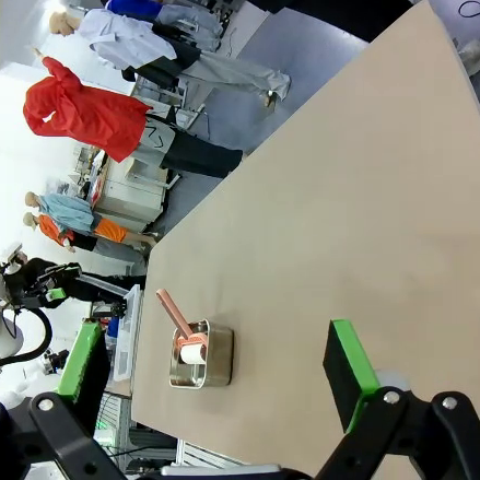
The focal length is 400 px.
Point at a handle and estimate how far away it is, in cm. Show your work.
Location: (162, 294)
Edge pixels: (159, 289), (188, 336)
Span in pixels = sqrt((188 - 159)^2 + (336 - 289)^2) = 55 px
True span: about 10.7 cm
Distance from the camera = focal length * true span / span in pixels = 400 * 10.7 / 55 = 77.8 cm
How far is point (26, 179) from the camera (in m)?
4.82
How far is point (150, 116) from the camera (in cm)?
252.9
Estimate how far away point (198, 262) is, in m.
0.95
